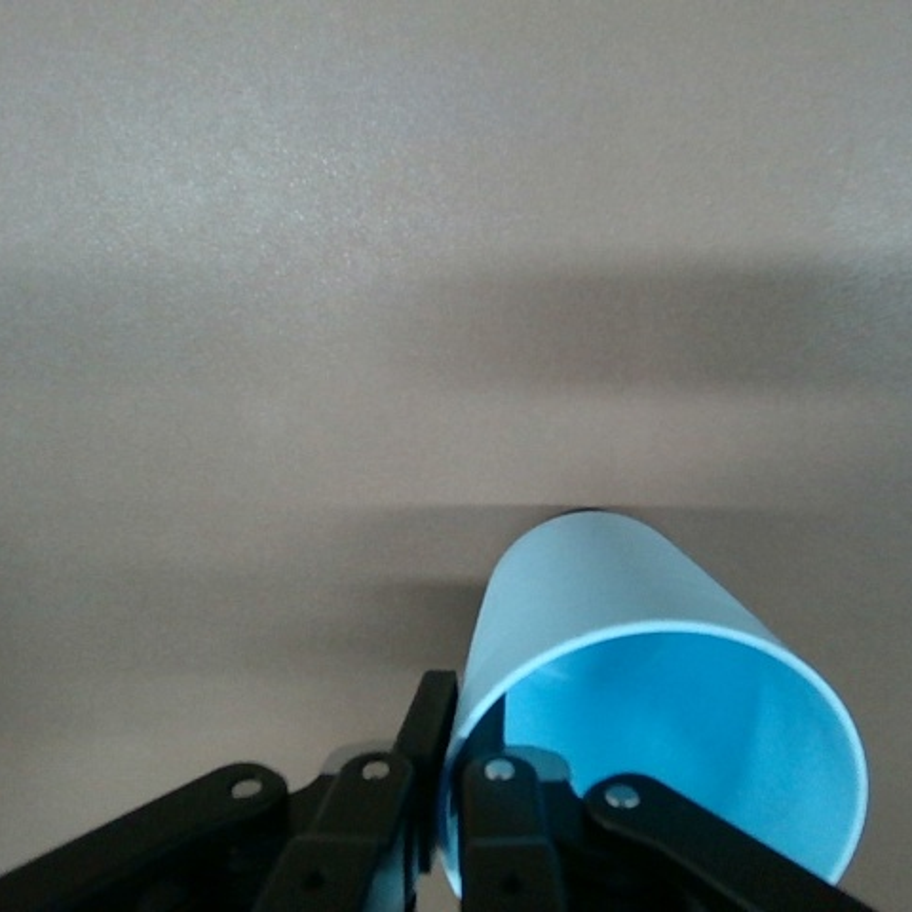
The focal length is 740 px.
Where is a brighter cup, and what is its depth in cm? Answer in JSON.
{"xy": [627, 665], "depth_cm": 20.8}
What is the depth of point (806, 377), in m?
0.189
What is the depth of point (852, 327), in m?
0.185
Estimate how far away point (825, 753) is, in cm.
13.8
